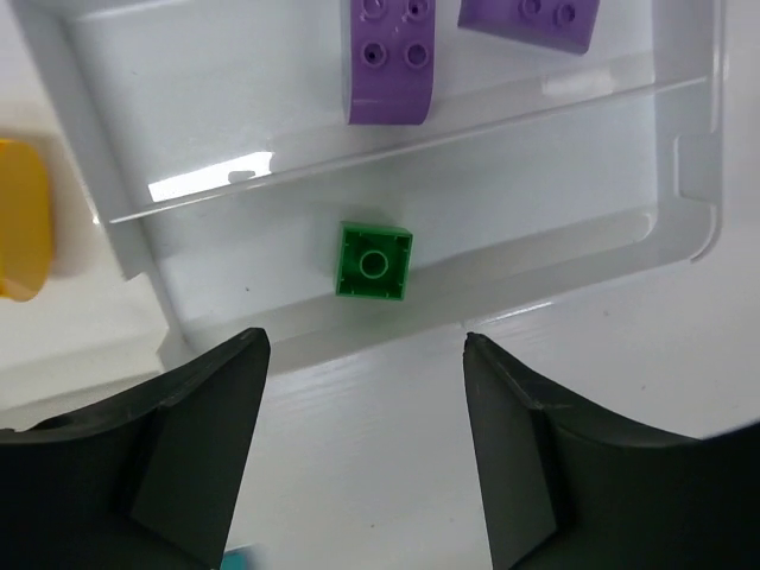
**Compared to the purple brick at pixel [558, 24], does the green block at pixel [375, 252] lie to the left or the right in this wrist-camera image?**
Left

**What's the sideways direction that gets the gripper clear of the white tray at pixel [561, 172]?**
Left

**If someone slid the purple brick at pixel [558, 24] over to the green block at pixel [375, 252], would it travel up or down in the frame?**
Down

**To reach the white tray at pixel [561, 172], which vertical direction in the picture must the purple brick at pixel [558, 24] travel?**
Down

